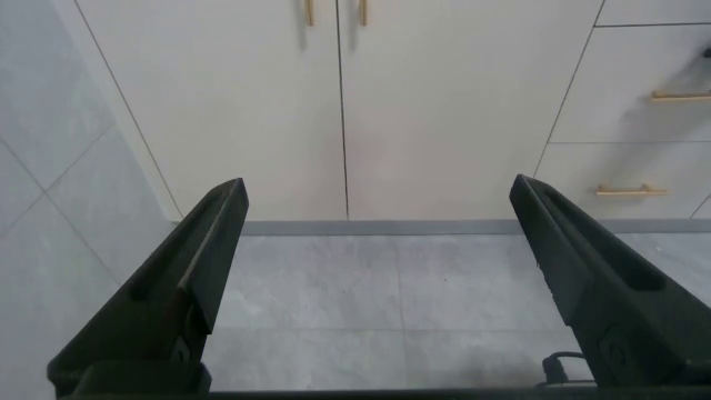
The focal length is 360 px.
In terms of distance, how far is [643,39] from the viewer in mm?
617

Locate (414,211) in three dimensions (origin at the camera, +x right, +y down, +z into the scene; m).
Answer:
(0.151, 0.016, 0.899)

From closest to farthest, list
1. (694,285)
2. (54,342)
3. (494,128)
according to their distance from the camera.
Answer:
(54,342) < (494,128) < (694,285)

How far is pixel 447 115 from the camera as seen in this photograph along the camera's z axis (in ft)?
2.341

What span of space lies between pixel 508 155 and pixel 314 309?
0.563 m

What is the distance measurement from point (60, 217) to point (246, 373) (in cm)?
45.8

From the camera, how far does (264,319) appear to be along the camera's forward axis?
2.839ft

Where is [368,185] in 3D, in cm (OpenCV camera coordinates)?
(3.5, -4.6, 84.2)

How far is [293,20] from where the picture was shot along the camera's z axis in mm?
594

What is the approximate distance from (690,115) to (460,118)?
1.534 feet

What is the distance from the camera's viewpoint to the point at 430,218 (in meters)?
0.916

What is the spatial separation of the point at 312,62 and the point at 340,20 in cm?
8.6

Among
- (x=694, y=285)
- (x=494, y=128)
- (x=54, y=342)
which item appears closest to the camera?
(x=54, y=342)

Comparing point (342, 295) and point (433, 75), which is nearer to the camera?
point (433, 75)

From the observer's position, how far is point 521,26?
59.7cm

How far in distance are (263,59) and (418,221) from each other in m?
0.574

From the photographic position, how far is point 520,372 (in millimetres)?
764

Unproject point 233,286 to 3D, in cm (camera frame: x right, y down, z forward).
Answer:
(-30.3, 20.6, 93.2)

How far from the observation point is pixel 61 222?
1.960 ft

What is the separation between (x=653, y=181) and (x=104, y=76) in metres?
1.186

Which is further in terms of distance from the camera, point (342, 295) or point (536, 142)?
point (342, 295)

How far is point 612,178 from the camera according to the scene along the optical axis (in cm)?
83.8
